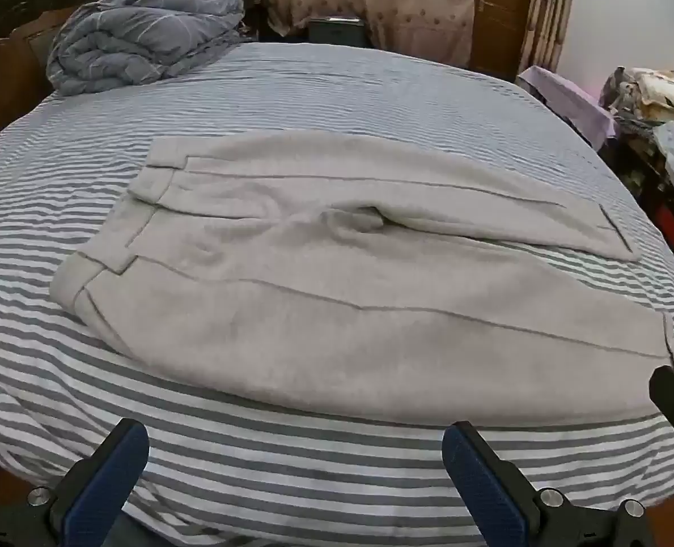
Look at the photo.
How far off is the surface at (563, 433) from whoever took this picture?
Depth: 0.255 m.

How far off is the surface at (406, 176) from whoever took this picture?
Depth: 0.479 m.

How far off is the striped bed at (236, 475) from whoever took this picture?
Depth: 0.214 m.

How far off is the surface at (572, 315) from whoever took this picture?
Depth: 0.346 m.

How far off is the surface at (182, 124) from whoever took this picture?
Depth: 0.567 m.

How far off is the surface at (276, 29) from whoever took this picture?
Depth: 2.742 m.

